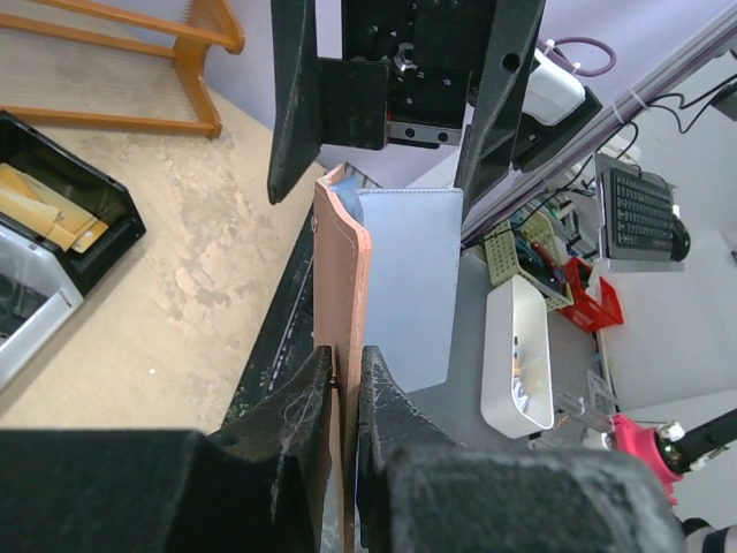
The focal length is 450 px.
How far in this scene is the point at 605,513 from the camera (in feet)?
0.098

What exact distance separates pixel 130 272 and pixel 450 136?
455 millimetres

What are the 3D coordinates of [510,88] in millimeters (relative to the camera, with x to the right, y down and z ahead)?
(62, -88, 203)

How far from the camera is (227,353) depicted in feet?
1.890

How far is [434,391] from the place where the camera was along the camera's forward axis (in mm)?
756

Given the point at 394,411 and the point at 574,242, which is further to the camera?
the point at 574,242

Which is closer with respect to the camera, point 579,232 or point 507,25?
point 507,25

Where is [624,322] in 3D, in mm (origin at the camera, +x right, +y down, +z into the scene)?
(1735, 288, 3080)

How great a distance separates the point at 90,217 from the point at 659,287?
10.914 feet

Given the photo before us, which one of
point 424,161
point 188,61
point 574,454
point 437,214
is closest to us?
point 574,454

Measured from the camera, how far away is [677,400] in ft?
8.276

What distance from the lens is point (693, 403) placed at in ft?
7.952

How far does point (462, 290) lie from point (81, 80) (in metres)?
0.762

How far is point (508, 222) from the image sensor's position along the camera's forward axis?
41.24 inches

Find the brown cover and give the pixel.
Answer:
[342,265]

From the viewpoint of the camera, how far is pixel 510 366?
0.790 m

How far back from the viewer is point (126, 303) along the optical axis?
0.527m

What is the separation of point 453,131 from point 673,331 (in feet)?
10.140
